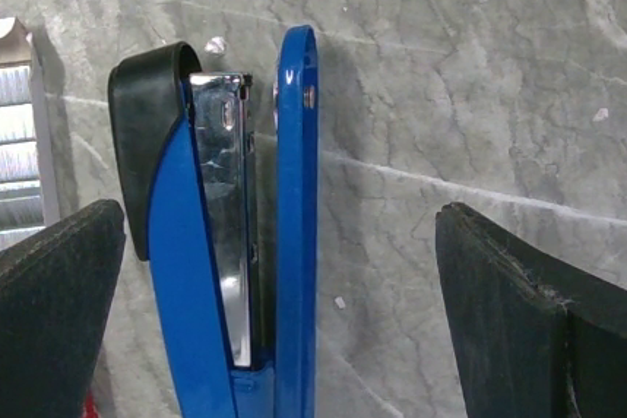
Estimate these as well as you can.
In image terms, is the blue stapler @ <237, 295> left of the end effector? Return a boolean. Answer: true
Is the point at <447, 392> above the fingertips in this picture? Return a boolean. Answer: false
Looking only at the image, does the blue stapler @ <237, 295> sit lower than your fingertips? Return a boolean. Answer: true
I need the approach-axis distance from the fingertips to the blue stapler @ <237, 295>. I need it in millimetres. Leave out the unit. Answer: 7
